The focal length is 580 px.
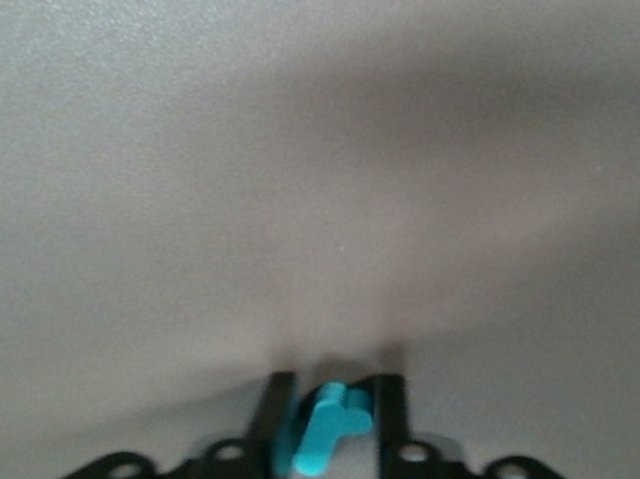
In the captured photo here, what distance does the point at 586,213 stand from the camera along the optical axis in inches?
5.35

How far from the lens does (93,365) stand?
164 millimetres

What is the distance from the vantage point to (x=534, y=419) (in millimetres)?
157

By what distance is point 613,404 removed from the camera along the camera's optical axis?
0.501 feet

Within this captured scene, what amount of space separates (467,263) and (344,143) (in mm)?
43

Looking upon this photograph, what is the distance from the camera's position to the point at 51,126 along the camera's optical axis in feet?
0.47

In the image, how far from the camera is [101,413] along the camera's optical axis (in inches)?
6.65

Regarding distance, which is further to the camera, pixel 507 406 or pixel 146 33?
pixel 507 406

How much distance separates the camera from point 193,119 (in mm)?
138

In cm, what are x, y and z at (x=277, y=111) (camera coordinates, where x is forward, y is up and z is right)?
(13.5, 3.0, -1.0)

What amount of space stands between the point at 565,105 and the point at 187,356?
0.12 metres

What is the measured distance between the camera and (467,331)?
0.15m

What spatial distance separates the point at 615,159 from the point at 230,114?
9.1cm

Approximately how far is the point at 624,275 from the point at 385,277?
0.198ft

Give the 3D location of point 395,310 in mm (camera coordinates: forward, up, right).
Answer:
(150, -18, 20)

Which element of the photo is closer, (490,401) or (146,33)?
(146,33)

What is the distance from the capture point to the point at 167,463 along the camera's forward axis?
173 millimetres

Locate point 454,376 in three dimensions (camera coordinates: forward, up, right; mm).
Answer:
(154, -36, 36)

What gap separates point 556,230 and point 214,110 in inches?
3.43

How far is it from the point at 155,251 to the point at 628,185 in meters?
0.12

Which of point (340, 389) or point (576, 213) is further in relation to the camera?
point (340, 389)
